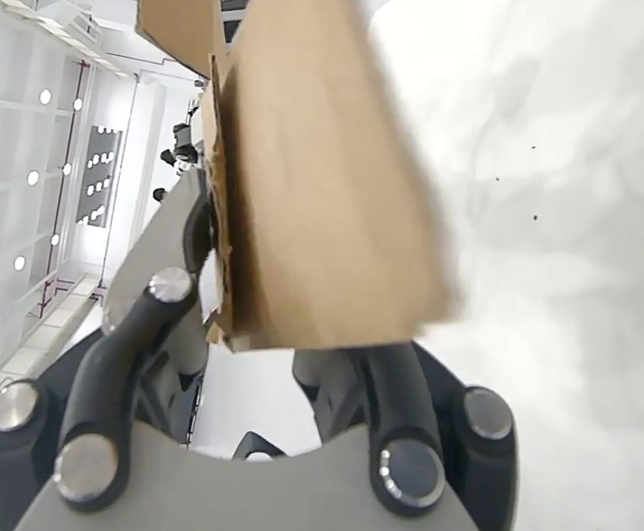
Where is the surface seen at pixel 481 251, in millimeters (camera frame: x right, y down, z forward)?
(128, -14, 375)

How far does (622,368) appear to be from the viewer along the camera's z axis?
25.5cm

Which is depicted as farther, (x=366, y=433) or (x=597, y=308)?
(x=597, y=308)

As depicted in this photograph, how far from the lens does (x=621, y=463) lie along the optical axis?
25.5cm

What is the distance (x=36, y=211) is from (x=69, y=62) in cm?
244.4

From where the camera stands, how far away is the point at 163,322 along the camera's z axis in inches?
3.17

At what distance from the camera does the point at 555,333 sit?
0.30m

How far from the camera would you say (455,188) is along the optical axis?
1.351 feet

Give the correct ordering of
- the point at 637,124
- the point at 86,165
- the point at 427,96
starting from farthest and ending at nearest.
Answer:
the point at 86,165
the point at 427,96
the point at 637,124

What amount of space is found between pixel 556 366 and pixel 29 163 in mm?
6854

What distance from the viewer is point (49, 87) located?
214.47 inches

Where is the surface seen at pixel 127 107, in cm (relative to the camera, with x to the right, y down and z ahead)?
(-324.8, -256.1, 637.4)

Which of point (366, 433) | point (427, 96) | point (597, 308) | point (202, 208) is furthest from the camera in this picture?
point (427, 96)

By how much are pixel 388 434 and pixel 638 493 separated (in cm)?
24.4

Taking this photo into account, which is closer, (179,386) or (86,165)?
(179,386)

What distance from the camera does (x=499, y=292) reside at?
35.1 centimetres

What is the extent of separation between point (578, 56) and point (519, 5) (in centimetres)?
9.0

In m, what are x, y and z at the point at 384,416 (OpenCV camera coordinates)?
(0.009, 0.022, 0.072)

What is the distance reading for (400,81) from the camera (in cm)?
53.6

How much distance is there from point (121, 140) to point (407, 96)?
7064 millimetres

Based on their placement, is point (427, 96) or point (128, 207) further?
point (128, 207)

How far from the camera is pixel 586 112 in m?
0.28
